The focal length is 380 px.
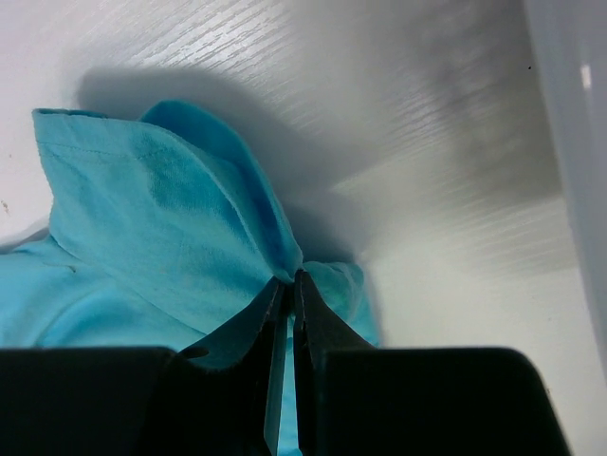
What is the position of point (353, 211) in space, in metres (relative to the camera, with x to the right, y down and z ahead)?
(0.021, -0.009, 0.169)

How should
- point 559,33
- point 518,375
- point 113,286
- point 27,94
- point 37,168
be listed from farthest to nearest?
point 113,286
point 37,168
point 27,94
point 559,33
point 518,375

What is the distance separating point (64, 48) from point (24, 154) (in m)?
0.056

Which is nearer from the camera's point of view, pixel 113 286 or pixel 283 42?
pixel 283 42

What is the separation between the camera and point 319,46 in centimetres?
12.8

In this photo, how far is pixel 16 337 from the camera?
0.794ft

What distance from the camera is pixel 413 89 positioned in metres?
0.135

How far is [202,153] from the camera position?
145 millimetres

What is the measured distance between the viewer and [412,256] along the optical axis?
18.3 cm

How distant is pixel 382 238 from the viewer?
6.98 inches

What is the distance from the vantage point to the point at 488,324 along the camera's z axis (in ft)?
0.689

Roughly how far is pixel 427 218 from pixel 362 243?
0.032 metres

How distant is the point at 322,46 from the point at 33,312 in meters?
0.229

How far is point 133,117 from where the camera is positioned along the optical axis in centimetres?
14.8

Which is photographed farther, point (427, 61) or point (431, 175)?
point (431, 175)

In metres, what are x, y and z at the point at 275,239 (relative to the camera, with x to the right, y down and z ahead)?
(-0.013, 0.004, 0.162)

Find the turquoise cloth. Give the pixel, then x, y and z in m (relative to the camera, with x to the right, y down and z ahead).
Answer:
(161,209), at (-0.061, -0.009, 0.159)

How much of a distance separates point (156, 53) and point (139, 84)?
0.014 m
